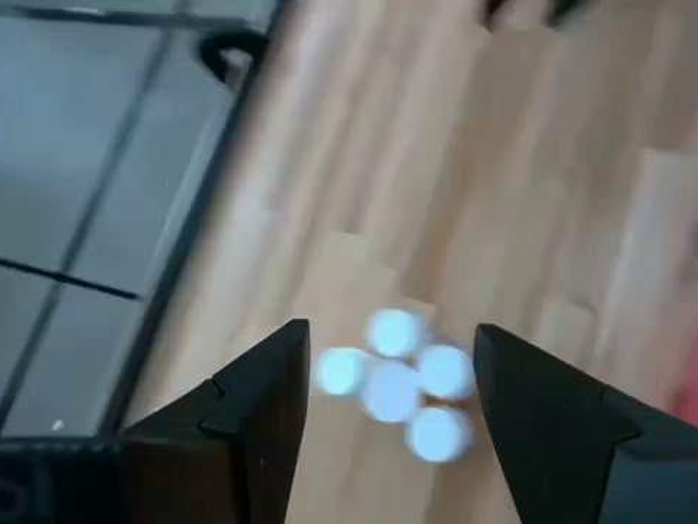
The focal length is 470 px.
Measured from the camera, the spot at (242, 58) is 55.9 cm away.
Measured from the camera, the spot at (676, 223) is 36.3 cm away.
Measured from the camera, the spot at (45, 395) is 166.9 cm away.
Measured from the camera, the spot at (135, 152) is 180.9 cm away.
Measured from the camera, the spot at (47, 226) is 188.5 cm away.
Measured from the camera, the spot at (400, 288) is 43.0 cm away.
